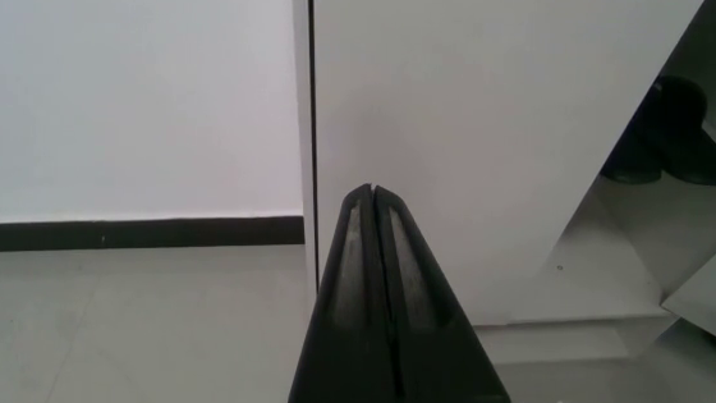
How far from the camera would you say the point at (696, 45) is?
62.9 centimeters.
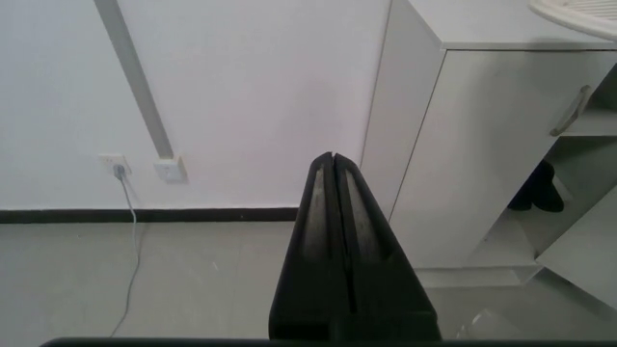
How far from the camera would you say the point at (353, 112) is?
92.7 centimeters.
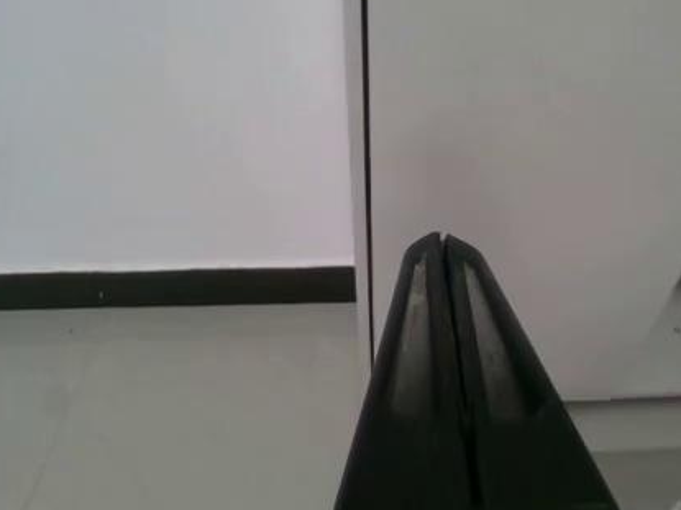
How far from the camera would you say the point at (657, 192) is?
37.3 centimeters.
